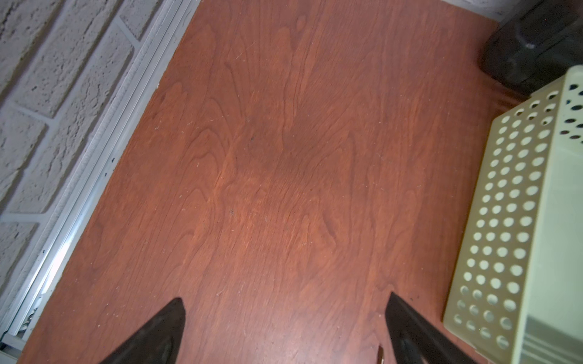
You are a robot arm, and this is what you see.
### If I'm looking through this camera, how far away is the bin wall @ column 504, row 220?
about 8 inches

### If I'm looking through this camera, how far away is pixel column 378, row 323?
about 9 inches

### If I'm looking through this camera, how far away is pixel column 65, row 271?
about 9 inches

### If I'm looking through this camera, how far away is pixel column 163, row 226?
about 10 inches

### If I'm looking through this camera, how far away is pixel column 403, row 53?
about 12 inches

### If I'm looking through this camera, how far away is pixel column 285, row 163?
about 11 inches

